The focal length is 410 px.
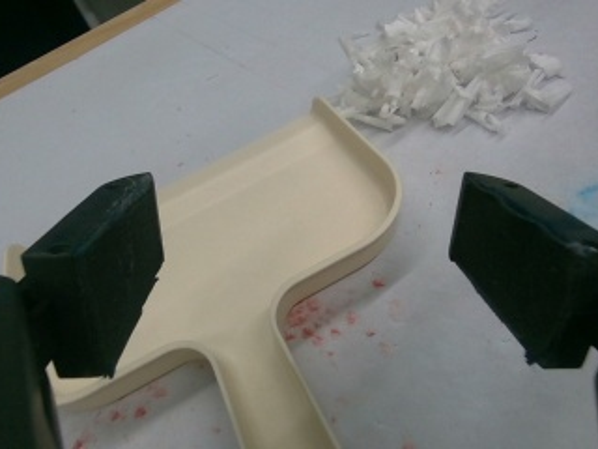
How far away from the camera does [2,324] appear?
0.198 feet

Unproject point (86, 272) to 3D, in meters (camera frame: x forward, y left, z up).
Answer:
(0.071, 0.038, -0.008)

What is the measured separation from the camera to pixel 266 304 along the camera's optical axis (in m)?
0.17

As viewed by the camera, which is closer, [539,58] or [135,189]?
[135,189]

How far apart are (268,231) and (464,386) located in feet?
0.33

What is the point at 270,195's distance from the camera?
0.20m

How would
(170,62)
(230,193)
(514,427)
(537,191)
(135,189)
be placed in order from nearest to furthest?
1. (135,189)
2. (514,427)
3. (537,191)
4. (230,193)
5. (170,62)

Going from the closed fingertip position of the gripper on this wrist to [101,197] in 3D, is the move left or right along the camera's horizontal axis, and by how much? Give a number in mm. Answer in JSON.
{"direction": "left", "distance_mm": 45}

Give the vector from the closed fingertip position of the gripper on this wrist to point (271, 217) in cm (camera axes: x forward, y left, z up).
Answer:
(8.6, 1.4, -0.1)

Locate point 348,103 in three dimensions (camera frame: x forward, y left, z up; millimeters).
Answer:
(235, -28, 70)

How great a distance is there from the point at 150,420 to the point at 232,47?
0.850ft

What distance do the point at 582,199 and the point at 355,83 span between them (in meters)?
0.12

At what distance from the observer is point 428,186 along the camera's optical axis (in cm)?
18.9

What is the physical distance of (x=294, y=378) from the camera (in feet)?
0.48

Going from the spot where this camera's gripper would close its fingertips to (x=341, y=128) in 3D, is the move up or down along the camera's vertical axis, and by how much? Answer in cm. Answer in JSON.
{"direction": "up", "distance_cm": 4.3}

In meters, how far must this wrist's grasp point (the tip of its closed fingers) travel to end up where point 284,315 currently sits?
0.07

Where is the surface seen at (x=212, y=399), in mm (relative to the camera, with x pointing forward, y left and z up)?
(145, 31, -63)

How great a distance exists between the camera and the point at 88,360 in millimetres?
74

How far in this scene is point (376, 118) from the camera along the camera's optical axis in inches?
8.83

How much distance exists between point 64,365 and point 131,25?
16.85 inches

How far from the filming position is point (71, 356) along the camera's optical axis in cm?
7.4

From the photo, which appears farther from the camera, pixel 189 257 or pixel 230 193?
pixel 230 193

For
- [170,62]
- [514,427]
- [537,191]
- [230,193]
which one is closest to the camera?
[514,427]

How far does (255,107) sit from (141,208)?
0.17 metres

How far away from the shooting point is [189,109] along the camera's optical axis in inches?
10.47

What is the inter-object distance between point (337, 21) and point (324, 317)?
23.2 centimetres
